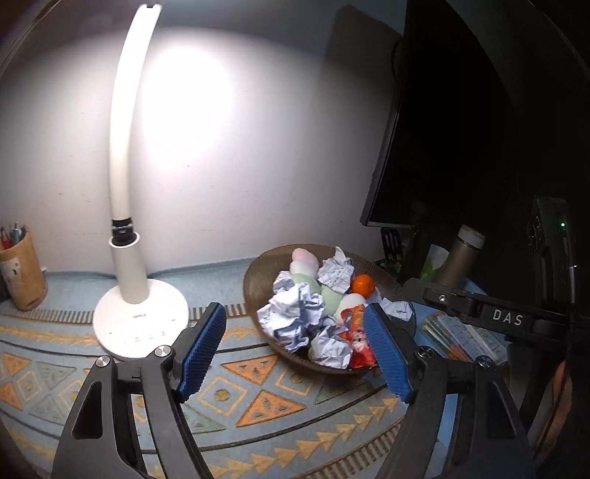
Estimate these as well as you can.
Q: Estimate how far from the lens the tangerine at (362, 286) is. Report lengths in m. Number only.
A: 0.320
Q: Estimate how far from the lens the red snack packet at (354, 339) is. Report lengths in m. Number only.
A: 0.252
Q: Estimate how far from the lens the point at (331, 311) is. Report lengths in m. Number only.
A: 0.310
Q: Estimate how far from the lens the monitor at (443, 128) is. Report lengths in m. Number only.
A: 0.290
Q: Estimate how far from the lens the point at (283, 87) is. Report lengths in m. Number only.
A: 0.287
